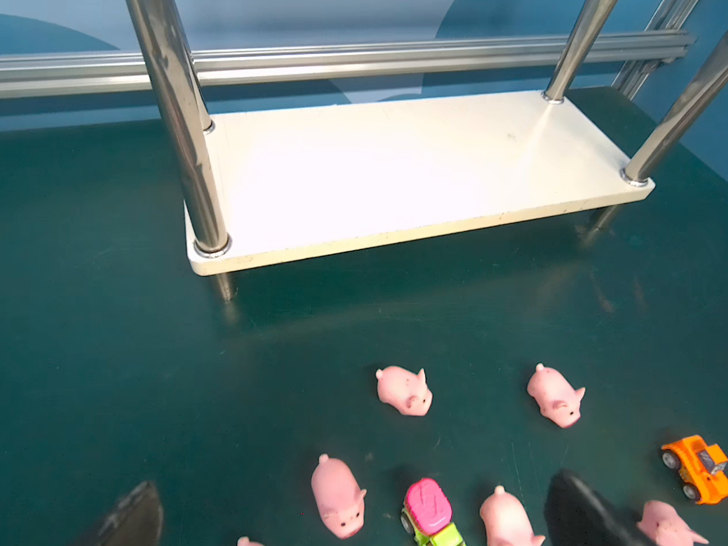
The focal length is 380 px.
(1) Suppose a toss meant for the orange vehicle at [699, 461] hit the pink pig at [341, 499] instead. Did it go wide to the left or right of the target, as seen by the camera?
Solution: left
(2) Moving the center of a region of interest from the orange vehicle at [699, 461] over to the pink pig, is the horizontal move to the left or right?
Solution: left
